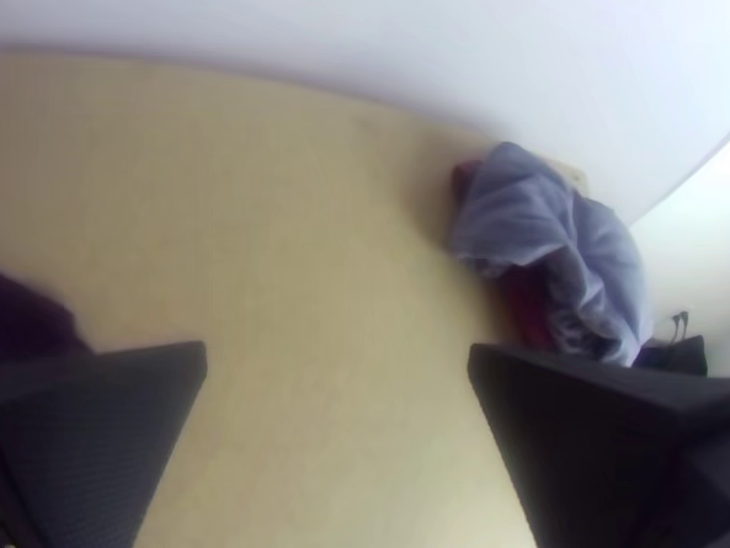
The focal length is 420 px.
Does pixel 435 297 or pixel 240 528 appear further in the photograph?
pixel 435 297

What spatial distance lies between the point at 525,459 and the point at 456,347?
0.312 metres

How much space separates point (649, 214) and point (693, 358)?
0.907 m

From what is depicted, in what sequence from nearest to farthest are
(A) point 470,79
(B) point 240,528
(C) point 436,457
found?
(B) point 240,528 → (C) point 436,457 → (A) point 470,79

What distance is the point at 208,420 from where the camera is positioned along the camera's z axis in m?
0.316

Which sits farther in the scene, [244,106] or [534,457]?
[244,106]

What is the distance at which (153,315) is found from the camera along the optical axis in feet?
1.114

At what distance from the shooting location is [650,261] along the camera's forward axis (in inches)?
35.67

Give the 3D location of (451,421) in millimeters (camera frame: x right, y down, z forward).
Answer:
(78, 132, 357)

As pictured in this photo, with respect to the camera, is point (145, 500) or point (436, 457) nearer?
point (145, 500)

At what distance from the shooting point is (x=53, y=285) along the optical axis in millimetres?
325

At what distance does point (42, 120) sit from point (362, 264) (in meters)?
0.437

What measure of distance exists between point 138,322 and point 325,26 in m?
0.449

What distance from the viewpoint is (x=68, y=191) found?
14.31 inches

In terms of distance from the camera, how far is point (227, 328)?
35.1 cm

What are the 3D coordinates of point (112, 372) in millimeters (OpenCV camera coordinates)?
(-45, 18, 64)

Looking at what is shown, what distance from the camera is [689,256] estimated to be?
0.846 m

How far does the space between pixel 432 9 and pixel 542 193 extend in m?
0.289

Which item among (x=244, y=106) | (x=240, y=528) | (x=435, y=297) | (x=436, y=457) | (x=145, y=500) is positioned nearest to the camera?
(x=145, y=500)

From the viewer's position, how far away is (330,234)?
16.00 inches

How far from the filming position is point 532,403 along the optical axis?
79mm

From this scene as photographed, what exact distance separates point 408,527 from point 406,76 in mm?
573

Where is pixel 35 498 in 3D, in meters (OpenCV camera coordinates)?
(-0.048, 0.035, 0.042)
